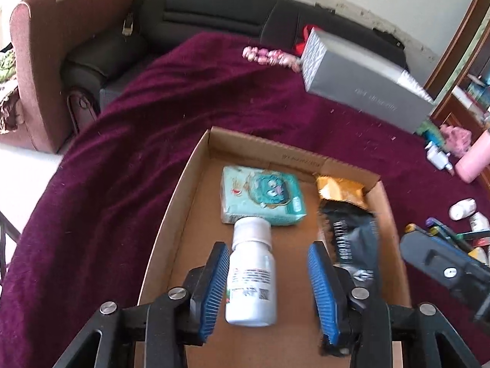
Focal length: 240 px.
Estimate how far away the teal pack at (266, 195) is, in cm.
22.2
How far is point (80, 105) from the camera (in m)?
0.845
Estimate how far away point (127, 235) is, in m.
0.167
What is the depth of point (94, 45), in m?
0.772
